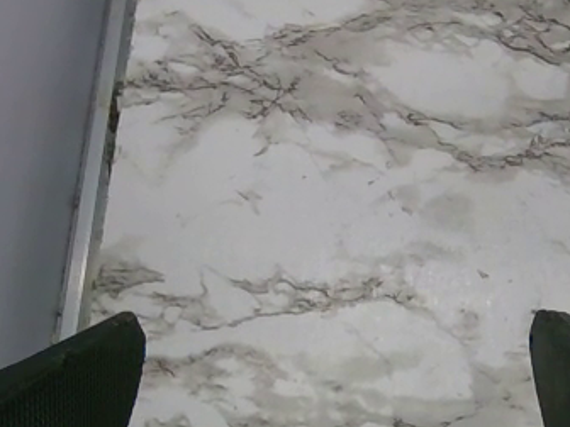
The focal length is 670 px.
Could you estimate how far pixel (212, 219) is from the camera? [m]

0.386

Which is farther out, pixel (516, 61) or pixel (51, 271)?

pixel (51, 271)

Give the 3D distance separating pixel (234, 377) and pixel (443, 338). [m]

0.114

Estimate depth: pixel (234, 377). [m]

0.361

